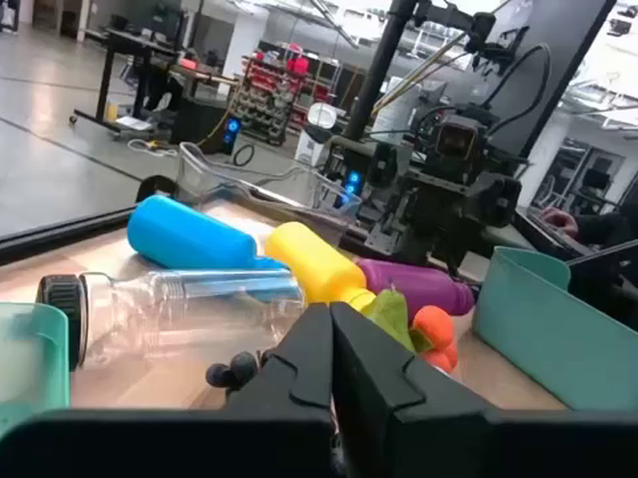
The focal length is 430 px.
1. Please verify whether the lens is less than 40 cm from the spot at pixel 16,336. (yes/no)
Yes.
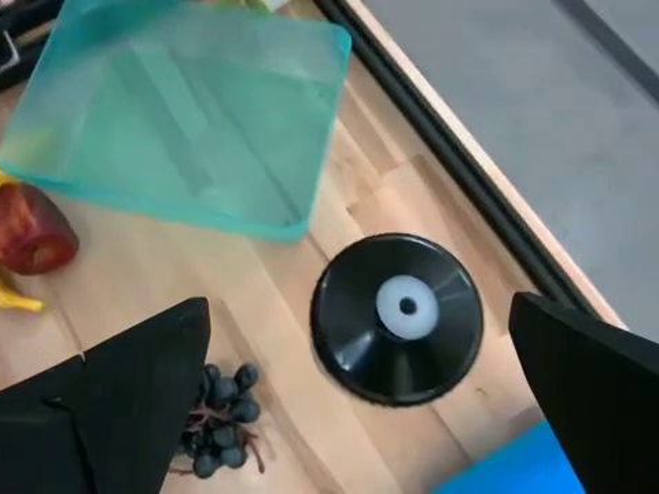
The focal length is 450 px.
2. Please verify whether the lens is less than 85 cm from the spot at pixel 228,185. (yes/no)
Yes.
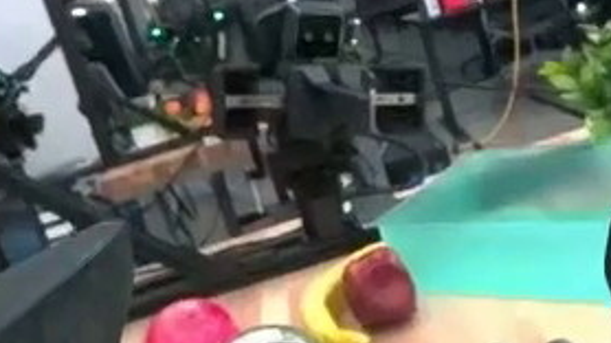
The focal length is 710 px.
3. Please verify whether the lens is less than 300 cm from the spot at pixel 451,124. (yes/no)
No.
